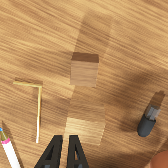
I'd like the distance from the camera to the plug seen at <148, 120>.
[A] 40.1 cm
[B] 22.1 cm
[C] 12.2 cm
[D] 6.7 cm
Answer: B
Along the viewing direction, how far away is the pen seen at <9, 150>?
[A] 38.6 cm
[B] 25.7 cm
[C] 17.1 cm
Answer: B
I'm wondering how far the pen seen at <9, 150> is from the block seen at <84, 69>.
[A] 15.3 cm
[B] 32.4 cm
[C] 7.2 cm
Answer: A
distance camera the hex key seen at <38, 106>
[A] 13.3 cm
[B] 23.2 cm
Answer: B
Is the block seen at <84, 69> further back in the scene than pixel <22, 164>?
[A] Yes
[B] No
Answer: B
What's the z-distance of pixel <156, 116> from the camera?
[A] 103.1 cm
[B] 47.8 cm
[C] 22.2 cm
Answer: C
